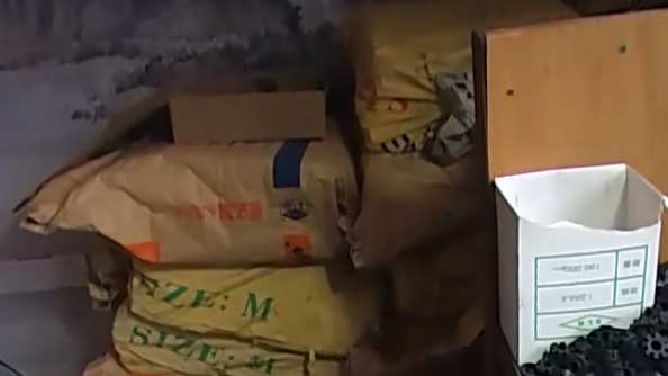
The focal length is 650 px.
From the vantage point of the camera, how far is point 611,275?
0.531 meters

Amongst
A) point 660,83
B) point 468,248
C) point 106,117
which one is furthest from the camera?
point 106,117

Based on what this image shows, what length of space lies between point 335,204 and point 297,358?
12.85 inches

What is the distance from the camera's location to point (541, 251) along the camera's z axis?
20.40 inches

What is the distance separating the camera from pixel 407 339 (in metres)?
1.141

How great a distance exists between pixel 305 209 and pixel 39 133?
87.6cm

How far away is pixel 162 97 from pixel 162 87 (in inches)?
0.92

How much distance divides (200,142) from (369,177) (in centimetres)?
29.5

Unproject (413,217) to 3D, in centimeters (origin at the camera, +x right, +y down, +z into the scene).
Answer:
(13.4, 5.0, 108.8)

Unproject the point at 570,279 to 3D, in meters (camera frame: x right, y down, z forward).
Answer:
(0.195, 0.075, 0.531)

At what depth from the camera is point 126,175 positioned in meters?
1.064

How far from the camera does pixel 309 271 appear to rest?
1.109 metres

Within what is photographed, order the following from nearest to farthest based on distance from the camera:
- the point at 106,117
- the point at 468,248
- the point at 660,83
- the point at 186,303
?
the point at 660,83 < the point at 468,248 < the point at 186,303 < the point at 106,117

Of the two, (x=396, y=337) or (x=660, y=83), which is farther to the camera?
(x=396, y=337)

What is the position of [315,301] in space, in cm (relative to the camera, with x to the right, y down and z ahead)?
(-3.2, 19.6, 111.8)

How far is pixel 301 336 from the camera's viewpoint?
3.700 feet

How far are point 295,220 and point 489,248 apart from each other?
0.315m

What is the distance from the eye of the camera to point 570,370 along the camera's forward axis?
1.718 ft

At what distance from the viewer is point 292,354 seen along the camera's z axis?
1160 mm

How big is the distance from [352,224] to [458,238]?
0.170 m

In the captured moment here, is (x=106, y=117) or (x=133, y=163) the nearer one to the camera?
(x=133, y=163)

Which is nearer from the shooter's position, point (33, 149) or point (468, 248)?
point (468, 248)

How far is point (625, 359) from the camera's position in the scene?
508mm
